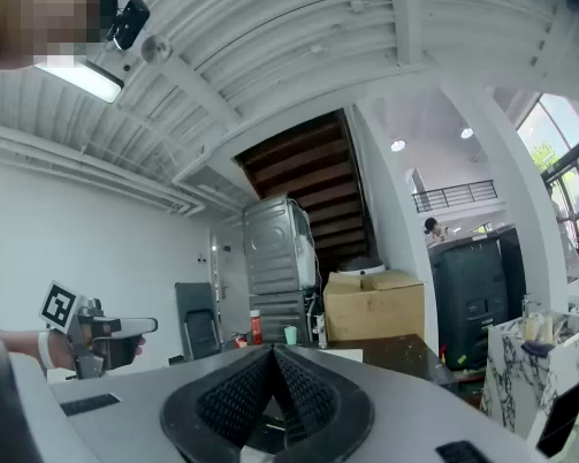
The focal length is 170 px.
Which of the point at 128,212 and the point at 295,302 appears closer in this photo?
the point at 295,302

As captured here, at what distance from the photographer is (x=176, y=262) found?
219.3cm

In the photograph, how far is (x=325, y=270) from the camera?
113.48 inches

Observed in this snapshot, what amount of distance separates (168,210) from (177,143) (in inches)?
42.27

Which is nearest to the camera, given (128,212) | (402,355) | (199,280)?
(402,355)

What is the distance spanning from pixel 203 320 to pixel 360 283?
2164 millimetres

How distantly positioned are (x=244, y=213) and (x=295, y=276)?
77.2cm

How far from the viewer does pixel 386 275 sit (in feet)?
3.698

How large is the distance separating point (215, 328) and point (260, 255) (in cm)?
172.8

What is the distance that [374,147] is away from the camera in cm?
134.6

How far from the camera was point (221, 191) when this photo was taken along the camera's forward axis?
2521 millimetres

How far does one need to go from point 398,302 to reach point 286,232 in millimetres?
956

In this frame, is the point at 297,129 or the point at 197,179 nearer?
the point at 297,129

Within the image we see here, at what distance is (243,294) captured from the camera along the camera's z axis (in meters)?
3.080

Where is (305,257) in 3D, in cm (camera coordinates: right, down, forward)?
(13.6, 21.5, 143.6)

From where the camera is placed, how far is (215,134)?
173.8cm

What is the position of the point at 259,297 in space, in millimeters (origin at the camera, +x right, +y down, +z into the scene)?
(-253, 558, 1385)

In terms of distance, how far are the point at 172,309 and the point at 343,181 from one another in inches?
110.22

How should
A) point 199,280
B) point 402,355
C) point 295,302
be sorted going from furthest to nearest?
point 199,280 > point 295,302 > point 402,355

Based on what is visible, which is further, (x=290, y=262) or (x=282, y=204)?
(x=282, y=204)

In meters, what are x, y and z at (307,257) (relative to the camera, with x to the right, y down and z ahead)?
(0.157, 0.217, 1.450)

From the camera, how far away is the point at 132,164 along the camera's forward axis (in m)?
1.687

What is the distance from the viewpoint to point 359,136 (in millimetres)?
1761
